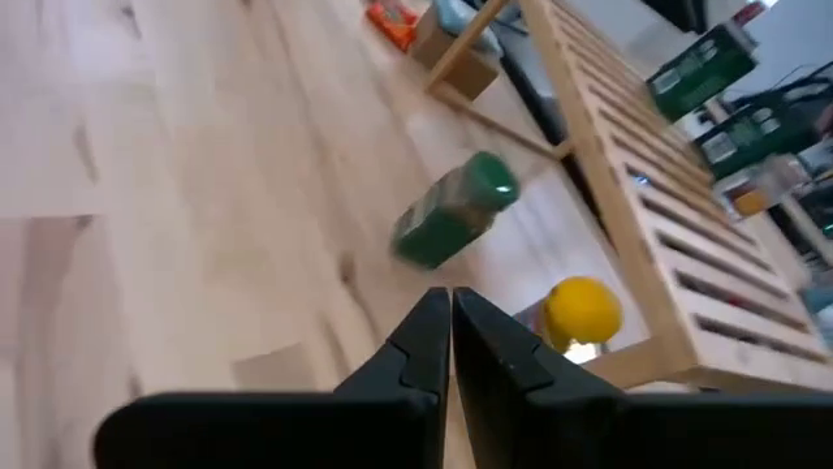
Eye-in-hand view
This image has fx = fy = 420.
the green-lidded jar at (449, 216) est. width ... 5.0 centimetres
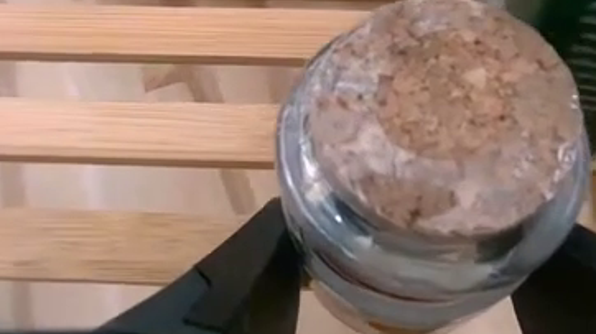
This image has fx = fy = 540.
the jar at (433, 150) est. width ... 4.3 centimetres
